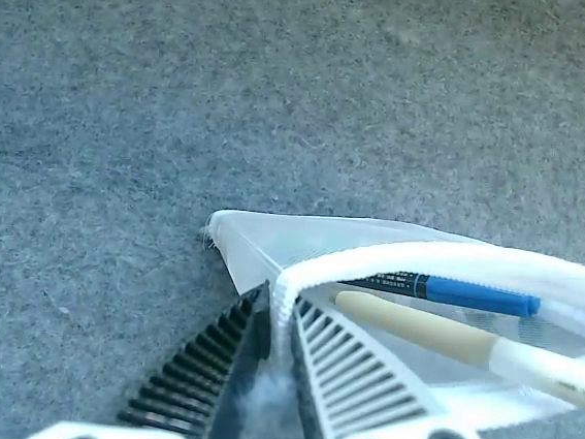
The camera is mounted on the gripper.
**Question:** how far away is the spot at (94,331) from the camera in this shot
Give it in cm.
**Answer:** Somewhere near 28.2cm.

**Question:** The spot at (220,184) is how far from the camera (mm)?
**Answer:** About 320mm from the camera.

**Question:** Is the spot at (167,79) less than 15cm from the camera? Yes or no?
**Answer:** no

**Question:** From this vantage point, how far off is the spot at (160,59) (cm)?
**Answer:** About 33.3cm.

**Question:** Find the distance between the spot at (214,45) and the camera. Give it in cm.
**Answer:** It's roughly 34.4cm from the lens.

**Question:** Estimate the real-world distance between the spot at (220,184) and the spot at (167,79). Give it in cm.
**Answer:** 8.5cm or so.

